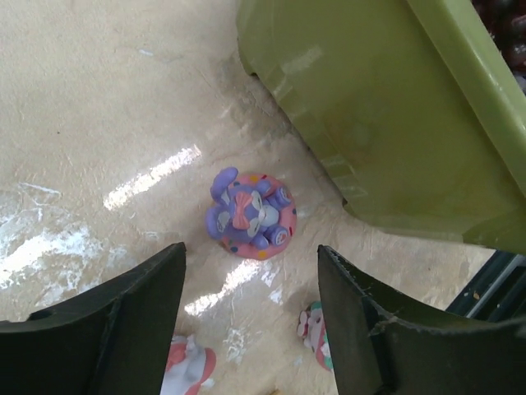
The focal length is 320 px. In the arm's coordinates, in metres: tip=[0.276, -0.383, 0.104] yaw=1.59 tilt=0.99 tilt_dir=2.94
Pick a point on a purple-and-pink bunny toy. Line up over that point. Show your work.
Purple-and-pink bunny toy: at (245, 213)
Spot straight below the gripper: (216, 247)
Gap right in the image ≈ 0.007 m
Gap up in the image ≈ 0.021 m
Image right, in the arm's axes = (cos(yaw), sin(yaw)) = (cos(1.59), sin(1.59)) = (-0.019, 1.000)
Image up, in the arm's axes = (-sin(yaw), cos(yaw)) = (-1.000, -0.019)
Move = gap right × image right + gap up × image up = 0.007 × (-0.019, 1.000) + 0.021 × (-1.000, -0.019) = (-0.021, 0.007) m
New position = tip + move = (0.276, -0.383) + (-0.021, 0.007) = (0.255, -0.376) m
Distance to move = √((-0.021)² + 0.007²) = 0.022 m
Lined up before the move (within 0.02 m)? 0.022 ≥ 0.02, so no
